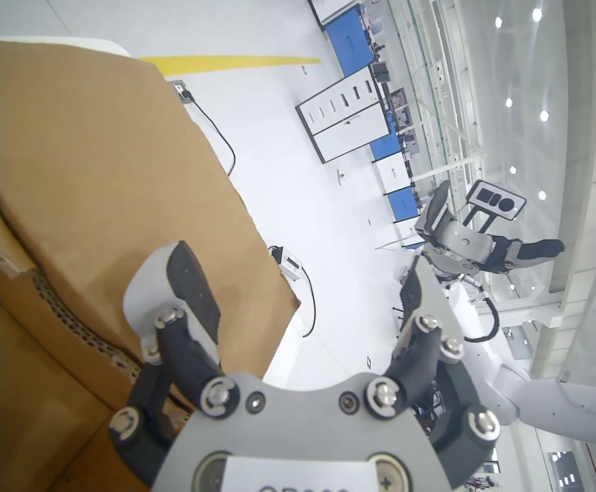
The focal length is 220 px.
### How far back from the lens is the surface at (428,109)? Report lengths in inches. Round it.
Depth: 257 inches.

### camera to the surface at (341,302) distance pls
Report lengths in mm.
2345 millimetres or so.

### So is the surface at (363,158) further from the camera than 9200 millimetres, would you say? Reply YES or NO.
NO

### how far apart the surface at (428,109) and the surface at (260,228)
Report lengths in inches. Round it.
roughly 300 inches

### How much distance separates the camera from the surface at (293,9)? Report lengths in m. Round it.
Somewhere near 3.61 metres.

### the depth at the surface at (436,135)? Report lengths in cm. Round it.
The camera is 701 centimetres from the surface at (436,135).

